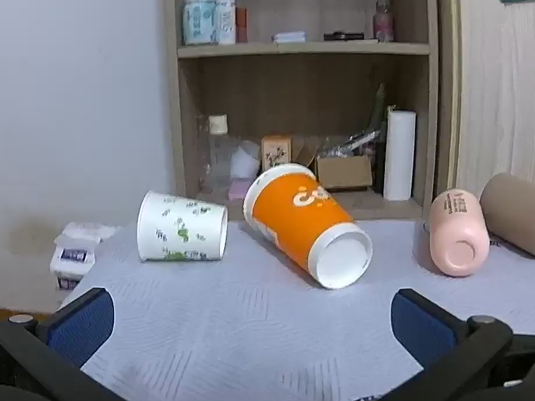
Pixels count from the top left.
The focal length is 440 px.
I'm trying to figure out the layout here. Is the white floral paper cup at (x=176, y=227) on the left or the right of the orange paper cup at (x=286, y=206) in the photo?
left
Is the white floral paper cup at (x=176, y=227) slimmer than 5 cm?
no
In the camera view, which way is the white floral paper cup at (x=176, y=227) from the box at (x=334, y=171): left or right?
left
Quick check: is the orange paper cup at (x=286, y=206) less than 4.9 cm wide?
no
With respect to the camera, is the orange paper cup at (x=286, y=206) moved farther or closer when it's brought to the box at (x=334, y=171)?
farther
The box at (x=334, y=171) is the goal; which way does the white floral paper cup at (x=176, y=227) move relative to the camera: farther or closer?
farther
